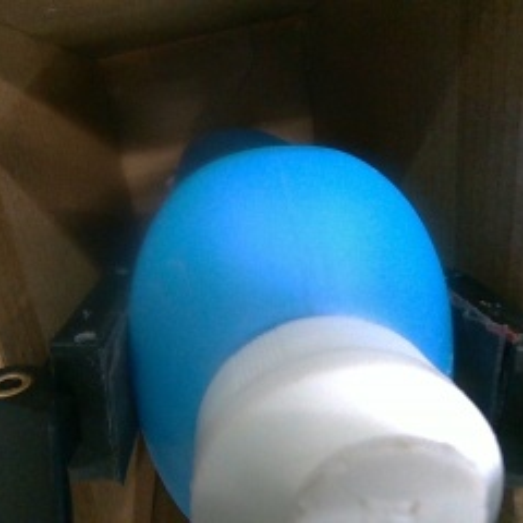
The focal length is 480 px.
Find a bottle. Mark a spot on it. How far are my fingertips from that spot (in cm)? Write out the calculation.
Where the fingertips would meet: at (278, 293), depth: about 11.4 cm
Bottle: at (312, 423), depth: about 5.0 cm
Forward = object depth - fingertip depth = 5.0 - 11.4 = -6.4 cm
Right of the fingertips: about -0.2 cm
Down from the fingertips: about 1.0 cm
Total distance = sqrt(forward^2 + right^2 + down^2) = sqrt((-6.4)^2 + (-0.2)^2 + 1.0^2) = 6.5 cm
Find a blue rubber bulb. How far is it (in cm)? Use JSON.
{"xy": [286, 238], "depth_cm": 7.3}
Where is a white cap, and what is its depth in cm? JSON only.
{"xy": [345, 436], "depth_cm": 4.9}
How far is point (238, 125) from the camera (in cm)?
24.0
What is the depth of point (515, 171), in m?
0.093
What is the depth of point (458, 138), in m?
0.090
